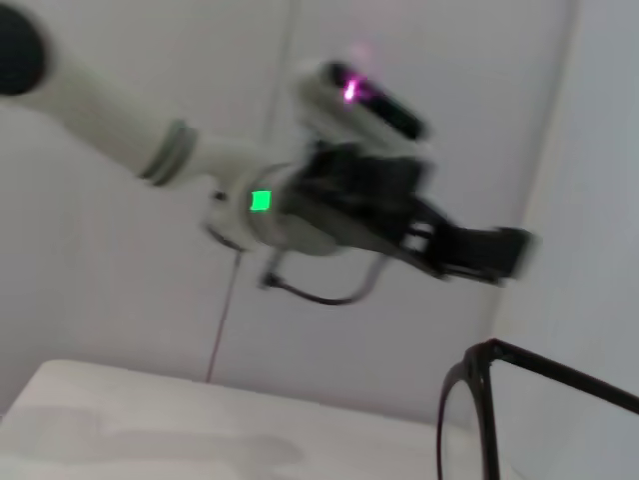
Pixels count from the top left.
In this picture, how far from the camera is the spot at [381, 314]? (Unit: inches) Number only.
32.3
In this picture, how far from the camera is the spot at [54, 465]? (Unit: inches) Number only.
18.9
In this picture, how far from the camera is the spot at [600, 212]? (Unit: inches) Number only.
27.8
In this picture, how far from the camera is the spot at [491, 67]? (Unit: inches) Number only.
31.5
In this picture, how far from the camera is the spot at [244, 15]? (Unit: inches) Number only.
27.9
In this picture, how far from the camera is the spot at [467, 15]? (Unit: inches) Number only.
30.4
